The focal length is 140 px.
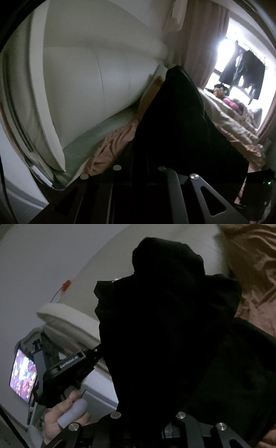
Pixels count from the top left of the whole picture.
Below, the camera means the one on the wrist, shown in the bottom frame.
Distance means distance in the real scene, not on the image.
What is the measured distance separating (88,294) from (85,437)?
2.020ft

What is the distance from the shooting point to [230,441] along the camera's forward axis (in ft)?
0.152

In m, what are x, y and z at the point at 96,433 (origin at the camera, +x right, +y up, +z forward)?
(-0.023, -0.051, 0.060)

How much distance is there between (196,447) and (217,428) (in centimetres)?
2.0

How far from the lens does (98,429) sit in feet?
0.210

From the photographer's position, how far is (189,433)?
0.057 m

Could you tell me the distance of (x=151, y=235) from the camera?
581 mm

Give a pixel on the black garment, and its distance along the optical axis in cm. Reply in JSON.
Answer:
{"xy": [170, 326], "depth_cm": 7.3}

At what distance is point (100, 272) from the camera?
58.9cm

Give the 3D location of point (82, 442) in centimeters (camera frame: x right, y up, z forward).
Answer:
(-3.3, -5.7, 5.8)

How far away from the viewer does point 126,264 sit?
58.8 cm

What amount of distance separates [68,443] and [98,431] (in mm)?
19

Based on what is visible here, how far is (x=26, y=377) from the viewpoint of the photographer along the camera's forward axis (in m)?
0.624

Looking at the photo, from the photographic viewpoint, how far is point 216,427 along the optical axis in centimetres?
5.8
